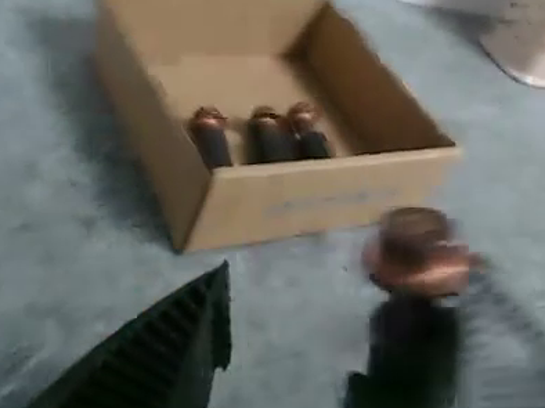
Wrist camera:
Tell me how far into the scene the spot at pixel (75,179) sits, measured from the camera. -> Looks like 290 millimetres.
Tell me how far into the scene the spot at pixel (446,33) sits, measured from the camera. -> Looks like 568 millimetres.
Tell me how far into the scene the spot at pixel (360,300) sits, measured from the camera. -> Looks like 301 millimetres.
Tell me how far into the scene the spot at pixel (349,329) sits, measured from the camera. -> Looks like 287 millimetres.
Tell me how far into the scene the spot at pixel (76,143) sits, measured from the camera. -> Looks like 306 millimetres.
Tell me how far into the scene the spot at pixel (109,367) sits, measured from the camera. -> Looks like 99 millimetres.
